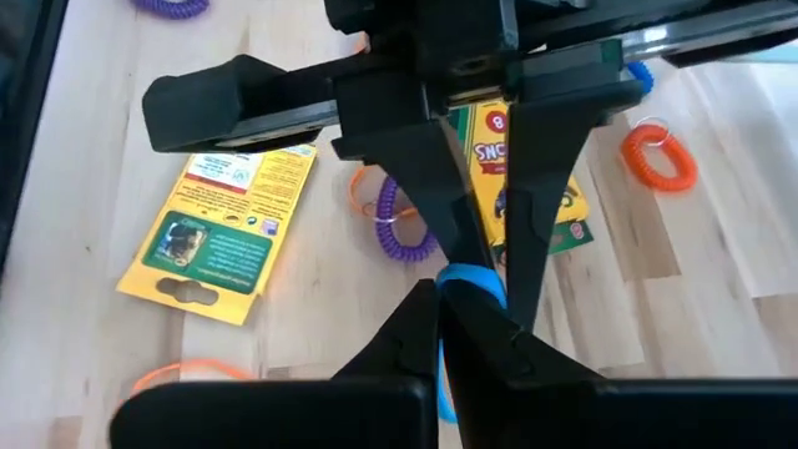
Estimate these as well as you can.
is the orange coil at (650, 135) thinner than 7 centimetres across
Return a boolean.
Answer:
true
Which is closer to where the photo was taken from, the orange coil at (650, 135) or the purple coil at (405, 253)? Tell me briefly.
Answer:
The purple coil, by the look of it.
